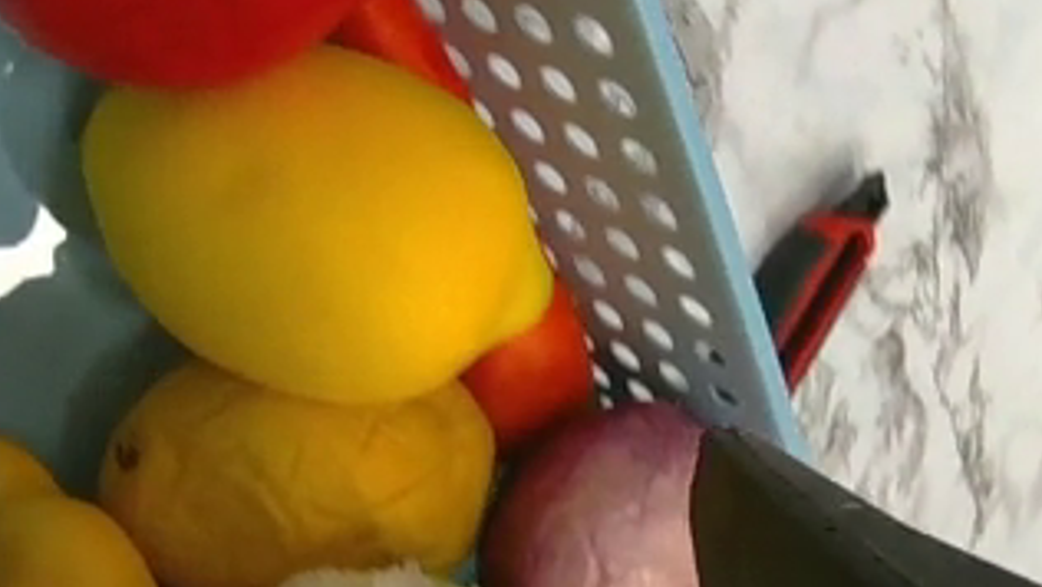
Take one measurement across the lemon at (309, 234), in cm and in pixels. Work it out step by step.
Real size ≈ 7.6 cm
Opposite edges: (119, 273), (523, 191)
Size in the image = √((523 − 119)² + (273 − 191)²) = 412 px
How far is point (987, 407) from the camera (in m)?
0.536
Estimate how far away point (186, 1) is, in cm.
18.7
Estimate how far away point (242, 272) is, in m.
0.223
